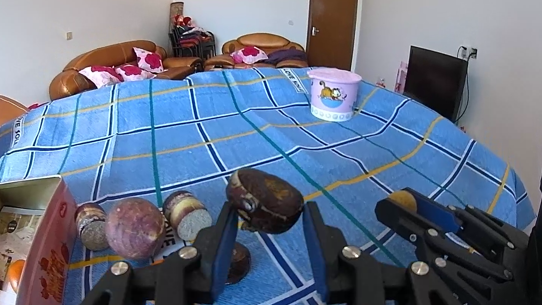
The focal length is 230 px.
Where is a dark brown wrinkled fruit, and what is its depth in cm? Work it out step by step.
Location: (264, 200)
Endpoints: (226, 190), (299, 215)
Size in pixels = sqrt((299 - 226)^2 + (215 - 190)^2) = 77 px
Actual size ≈ 3.7 cm
Depth = focal length * actual size / size in pixels = 230 * 3.7 / 77 = 11.1 cm
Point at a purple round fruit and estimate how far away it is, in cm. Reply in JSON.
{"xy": [135, 233], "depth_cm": 13.3}
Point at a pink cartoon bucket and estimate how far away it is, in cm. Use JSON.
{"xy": [334, 95], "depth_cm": 39.4}
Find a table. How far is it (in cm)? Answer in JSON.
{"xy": [448, 163], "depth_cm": 27.7}
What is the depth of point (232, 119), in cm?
38.9
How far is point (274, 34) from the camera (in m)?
3.67
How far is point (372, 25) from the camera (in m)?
3.17
